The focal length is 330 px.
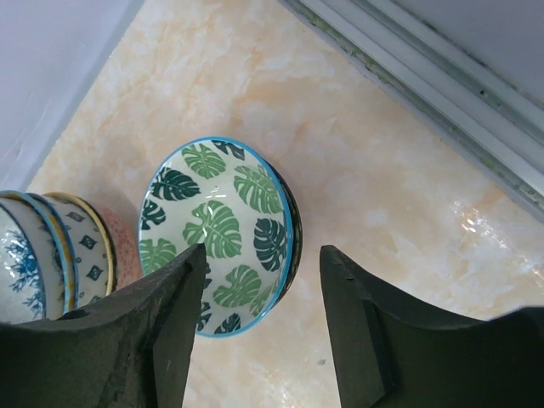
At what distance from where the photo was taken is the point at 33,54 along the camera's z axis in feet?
1.052

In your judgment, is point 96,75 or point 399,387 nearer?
point 399,387

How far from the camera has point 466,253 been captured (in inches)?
8.29

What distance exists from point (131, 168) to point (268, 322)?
0.635 feet

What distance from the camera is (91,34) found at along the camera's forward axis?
0.341m

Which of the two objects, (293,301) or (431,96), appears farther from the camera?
(293,301)

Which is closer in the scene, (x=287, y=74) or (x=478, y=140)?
(x=478, y=140)

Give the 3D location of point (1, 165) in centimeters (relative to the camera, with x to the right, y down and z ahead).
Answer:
(-31.5, -4.8, 38.3)

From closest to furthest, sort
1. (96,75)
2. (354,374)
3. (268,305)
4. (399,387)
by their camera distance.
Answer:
(399,387) < (354,374) < (268,305) < (96,75)

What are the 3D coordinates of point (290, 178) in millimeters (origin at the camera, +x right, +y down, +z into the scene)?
(14, -22, 257)

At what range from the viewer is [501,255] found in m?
0.203

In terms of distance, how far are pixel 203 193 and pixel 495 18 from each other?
224 millimetres

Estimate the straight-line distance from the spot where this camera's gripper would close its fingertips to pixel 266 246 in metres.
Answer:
0.085

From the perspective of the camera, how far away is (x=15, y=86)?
0.331m

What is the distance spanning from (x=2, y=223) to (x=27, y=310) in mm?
71

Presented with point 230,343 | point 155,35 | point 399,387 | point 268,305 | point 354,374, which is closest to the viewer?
point 399,387

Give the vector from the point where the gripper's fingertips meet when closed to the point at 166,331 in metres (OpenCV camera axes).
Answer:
(-0.025, 0.014, -0.059)

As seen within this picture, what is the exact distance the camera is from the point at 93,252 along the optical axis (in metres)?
0.236

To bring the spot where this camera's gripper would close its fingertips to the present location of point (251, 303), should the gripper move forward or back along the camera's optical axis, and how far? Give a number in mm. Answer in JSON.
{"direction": "forward", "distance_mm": 62}

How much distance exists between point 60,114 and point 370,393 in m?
0.416

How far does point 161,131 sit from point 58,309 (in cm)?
17.0

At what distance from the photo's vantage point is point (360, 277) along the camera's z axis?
0.339ft

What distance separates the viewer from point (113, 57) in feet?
1.085

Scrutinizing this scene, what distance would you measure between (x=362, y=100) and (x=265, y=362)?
0.701ft

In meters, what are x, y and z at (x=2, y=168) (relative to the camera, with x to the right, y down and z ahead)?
(-0.315, -0.045, 0.386)

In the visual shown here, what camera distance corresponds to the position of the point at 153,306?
8.3 cm

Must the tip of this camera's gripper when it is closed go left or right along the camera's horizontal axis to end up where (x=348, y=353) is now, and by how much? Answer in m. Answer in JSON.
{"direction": "right", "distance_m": 0.027}
